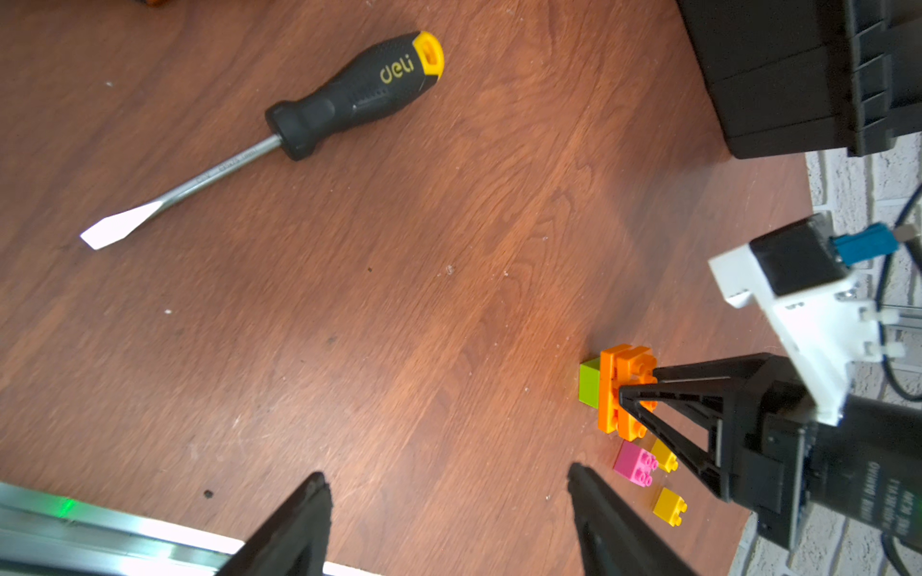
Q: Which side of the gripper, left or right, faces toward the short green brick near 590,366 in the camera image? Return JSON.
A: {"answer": "right"}
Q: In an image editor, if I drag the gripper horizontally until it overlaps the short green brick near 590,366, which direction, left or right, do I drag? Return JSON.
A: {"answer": "right"}
